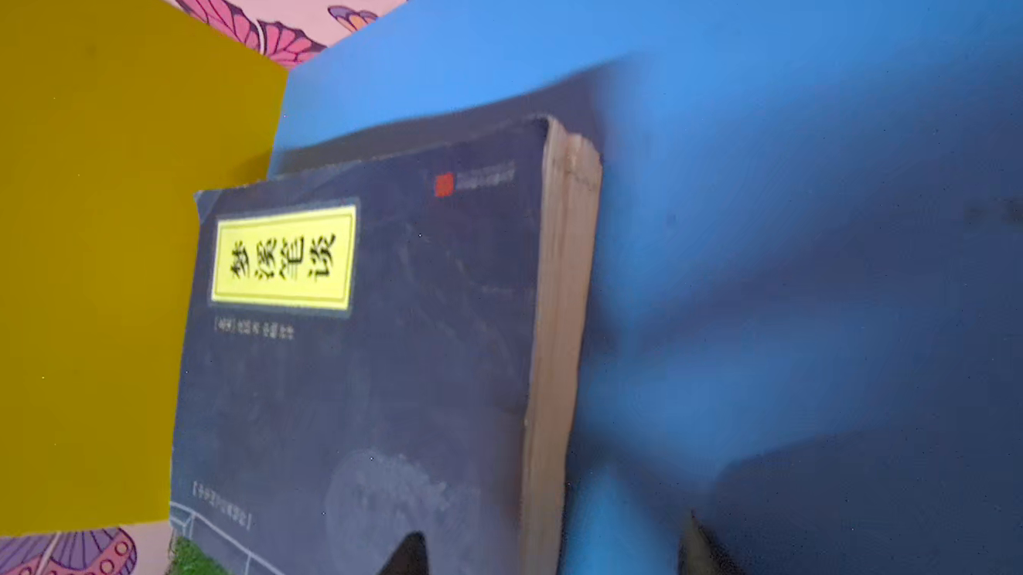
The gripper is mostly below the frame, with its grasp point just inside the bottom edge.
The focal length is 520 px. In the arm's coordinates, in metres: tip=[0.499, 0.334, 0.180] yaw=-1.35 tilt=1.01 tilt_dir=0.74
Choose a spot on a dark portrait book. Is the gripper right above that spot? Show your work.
Dark portrait book: pixel (390, 287)
Where the gripper would land: (608, 550)
Error right in the image: about -0.048 m
Error up in the image: about 0.058 m
Image right, in the arm's axes = (cos(yaw), sin(yaw)) = (cos(-1.35), sin(-1.35)) = (0.219, -0.976)
Image up, in the arm's axes = (-sin(yaw), cos(yaw)) = (0.976, 0.219)
Move = error right * image right + error up * image up = -0.048 * (0.219, -0.976) + 0.058 * (0.976, 0.219) = (0.046, 0.060) m
Target = tip + move = (0.499, 0.334) + (0.046, 0.060) = (0.545, 0.394) m
Length of the move = sqrt(0.046^2 + 0.060^2) = 0.076 m
Lined up (within 0.02 m)? 0.076 >= 0.02, so no
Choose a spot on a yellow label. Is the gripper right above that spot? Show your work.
Yellow label: pixel (281, 262)
Where the gripper would land: (608, 550)
Error right in the image: about -0.107 m
Error up in the image: about 0.077 m
Image right, in the arm's axes = (cos(yaw), sin(yaw)) = (cos(-1.35), sin(-1.35)) = (0.219, -0.976)
Image up, in the arm's axes = (-sin(yaw), cos(yaw)) = (0.976, 0.219)
Move = error right * image right + error up * image up = -0.107 * (0.219, -0.976) + 0.077 * (0.976, 0.219) = (0.052, 0.121) m
Target = tip + move = (0.499, 0.334) + (0.052, 0.121) = (0.551, 0.455) m
Length of the move = sqrt(0.052^2 + 0.121^2) = 0.132 m
Lined up (within 0.02 m)? 0.132 >= 0.02, so no
